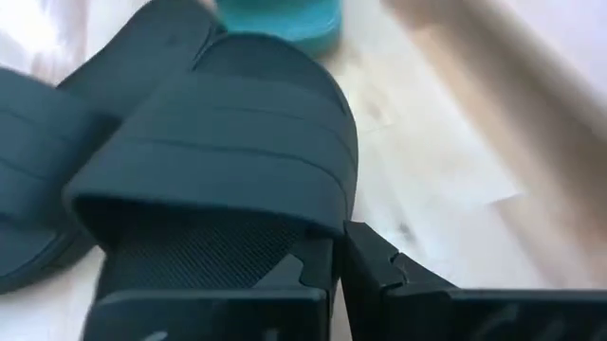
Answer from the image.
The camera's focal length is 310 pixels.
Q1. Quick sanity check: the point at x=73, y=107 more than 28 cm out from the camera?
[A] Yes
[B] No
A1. [B] No

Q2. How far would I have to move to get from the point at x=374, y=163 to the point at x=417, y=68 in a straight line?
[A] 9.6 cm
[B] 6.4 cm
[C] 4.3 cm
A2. [A] 9.6 cm

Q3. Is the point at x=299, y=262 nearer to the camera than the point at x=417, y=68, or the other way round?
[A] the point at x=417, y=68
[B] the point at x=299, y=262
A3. [B] the point at x=299, y=262

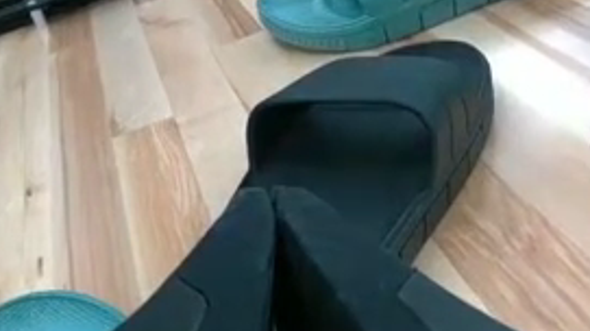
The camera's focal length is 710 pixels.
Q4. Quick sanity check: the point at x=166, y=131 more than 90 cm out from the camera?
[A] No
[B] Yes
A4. [A] No

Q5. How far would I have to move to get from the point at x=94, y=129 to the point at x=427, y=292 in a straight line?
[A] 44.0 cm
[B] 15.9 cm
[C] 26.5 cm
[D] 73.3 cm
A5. [A] 44.0 cm

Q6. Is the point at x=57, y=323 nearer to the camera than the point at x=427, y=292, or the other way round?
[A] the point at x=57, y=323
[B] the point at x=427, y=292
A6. [B] the point at x=427, y=292

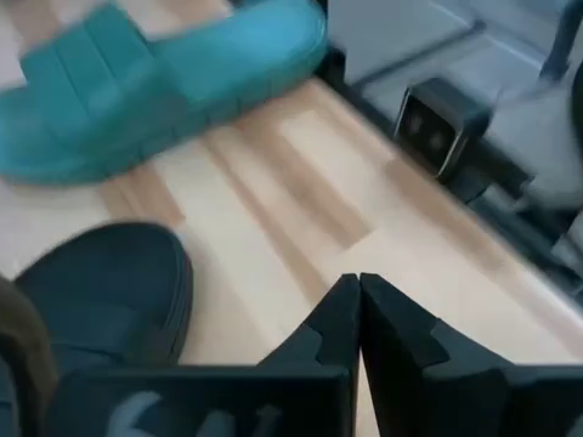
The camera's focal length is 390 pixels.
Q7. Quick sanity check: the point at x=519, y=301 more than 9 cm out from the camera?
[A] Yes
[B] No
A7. [A] Yes

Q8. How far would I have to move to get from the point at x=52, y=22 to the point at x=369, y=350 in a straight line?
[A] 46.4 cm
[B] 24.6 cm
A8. [A] 46.4 cm

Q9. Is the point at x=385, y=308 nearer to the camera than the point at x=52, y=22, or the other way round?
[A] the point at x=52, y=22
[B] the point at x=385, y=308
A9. [B] the point at x=385, y=308

